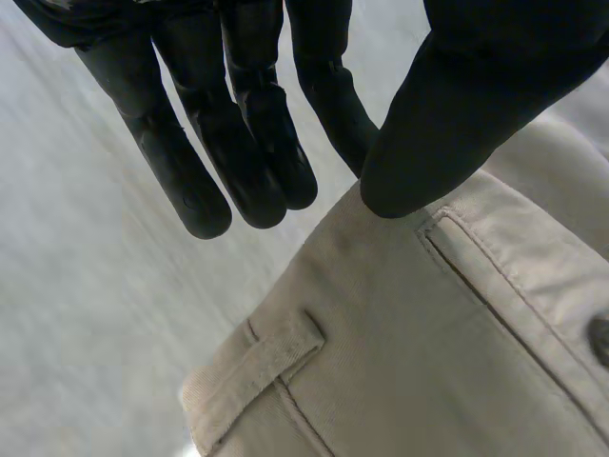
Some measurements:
Which is closest to the camera between point <17, 332> and point <110, 117>?
Answer:
point <17, 332>
Give the depth of point <57, 434> relative to the camera.
Answer:
approximately 588 mm
Distance, point <38, 259> to point <49, 417>?
Answer:
approximately 251 mm
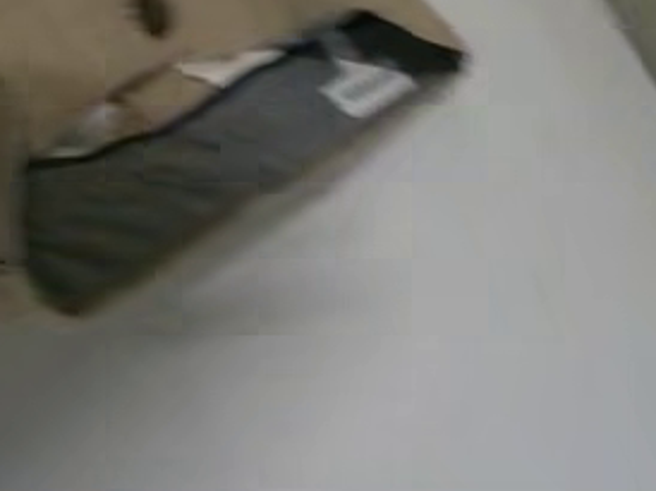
Which is closest to the camera between point <417, 338> and point <604, 176>?
Answer:
point <417, 338>
Give the depth of point <547, 77> relative to the camera.
Answer:
approximately 588 mm
Distance, point <175, 441> to point <547, 77>?
Answer:
approximately 415 mm
